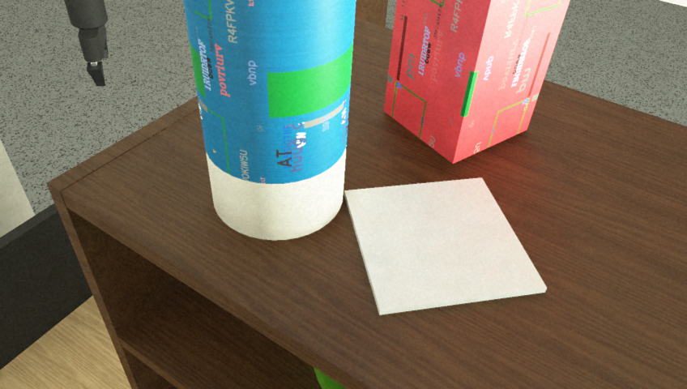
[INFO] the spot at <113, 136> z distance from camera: 2.631m
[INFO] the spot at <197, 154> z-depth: 0.345m
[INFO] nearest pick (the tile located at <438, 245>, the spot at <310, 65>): the spot at <310, 65>
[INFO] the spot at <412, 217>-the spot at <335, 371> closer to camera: the spot at <335, 371>
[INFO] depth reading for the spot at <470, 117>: 0.331m
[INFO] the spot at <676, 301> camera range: 0.276m
